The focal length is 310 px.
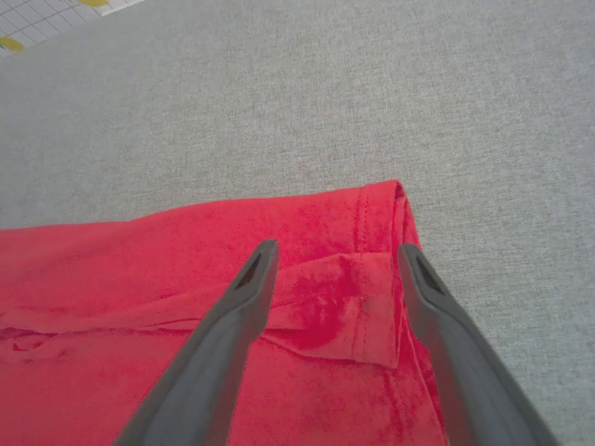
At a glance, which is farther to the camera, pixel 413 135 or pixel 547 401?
pixel 413 135

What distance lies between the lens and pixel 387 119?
0.174 metres

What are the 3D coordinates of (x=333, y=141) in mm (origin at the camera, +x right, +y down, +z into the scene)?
(22, -48, 179)

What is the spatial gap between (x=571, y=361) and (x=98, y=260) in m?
0.248

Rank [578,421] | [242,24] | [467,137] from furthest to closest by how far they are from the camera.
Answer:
[242,24] > [467,137] > [578,421]

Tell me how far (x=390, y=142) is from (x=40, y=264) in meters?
0.231

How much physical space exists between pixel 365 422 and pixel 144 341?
4.80 inches

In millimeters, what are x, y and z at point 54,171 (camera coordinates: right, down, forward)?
(-186, -39, 250)

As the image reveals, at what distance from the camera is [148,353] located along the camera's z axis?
0.561 ft

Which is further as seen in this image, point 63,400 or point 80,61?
point 80,61

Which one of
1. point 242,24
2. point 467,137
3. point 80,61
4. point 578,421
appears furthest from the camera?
point 80,61

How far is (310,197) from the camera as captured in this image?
0.165 m

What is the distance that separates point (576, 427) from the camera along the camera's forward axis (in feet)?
0.357

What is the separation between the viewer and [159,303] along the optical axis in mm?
172

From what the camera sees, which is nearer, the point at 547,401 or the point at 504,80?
the point at 547,401

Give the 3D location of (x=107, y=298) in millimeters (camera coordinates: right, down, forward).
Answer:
(-110, 44, 189)

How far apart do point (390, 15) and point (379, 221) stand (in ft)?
0.510

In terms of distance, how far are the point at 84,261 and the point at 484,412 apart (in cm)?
21.8

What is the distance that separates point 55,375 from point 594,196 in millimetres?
304

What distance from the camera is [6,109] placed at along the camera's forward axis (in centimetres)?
31.6

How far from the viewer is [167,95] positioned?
24.0 cm

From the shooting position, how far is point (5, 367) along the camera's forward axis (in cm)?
20.0

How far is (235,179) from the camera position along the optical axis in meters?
0.192
